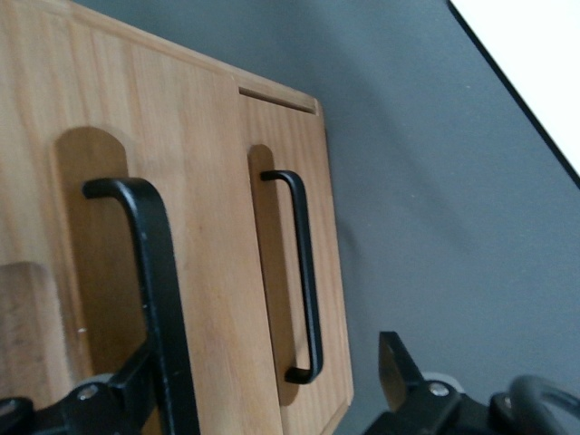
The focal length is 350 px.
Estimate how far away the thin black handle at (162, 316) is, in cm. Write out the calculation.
Real span ≈ 9.7 cm
Opposite edges: (116, 178), (197, 417)
Apparent span = √((197 − 116)² + (417 − 178)²) = 252 px
Distance from the camera = focal length × real span ÷ apparent span = 350 × 9.7 ÷ 252 = 13.5 cm
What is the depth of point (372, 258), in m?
0.37
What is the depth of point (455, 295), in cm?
33.6
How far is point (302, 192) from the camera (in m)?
0.25
